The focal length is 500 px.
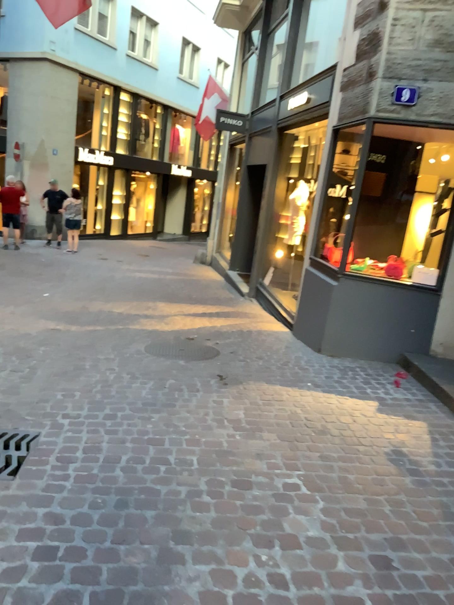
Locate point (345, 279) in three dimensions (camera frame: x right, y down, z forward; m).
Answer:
(1.15, -0.16, 4.88)

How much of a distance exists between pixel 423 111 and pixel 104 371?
11.2 ft

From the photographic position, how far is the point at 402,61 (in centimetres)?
444

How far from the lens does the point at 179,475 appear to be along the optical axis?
2.36 metres

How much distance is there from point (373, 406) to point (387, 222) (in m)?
1.92

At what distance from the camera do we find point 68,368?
377 centimetres

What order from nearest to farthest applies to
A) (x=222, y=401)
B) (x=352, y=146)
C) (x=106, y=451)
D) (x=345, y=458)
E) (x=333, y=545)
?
(x=333, y=545) < (x=106, y=451) < (x=345, y=458) < (x=222, y=401) < (x=352, y=146)

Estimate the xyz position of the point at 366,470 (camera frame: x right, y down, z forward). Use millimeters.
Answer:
(725, 901, 2605)

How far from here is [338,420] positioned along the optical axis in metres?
3.25

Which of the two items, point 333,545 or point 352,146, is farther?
point 352,146

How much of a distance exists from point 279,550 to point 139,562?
1.70 feet

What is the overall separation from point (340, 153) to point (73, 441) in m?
3.73

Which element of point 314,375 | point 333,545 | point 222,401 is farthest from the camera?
point 314,375

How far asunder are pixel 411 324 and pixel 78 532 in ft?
12.0

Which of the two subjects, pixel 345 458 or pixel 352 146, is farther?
pixel 352 146

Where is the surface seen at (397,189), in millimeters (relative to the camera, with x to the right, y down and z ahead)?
(1558, -973, 4594)

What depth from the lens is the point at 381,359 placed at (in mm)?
4805

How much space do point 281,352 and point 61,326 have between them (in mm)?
2163

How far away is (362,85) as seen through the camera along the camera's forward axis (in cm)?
476

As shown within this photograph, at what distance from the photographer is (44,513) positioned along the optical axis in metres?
1.98

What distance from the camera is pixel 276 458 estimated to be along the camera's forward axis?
2633 mm

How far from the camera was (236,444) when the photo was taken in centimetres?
276

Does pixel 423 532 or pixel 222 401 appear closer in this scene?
pixel 423 532
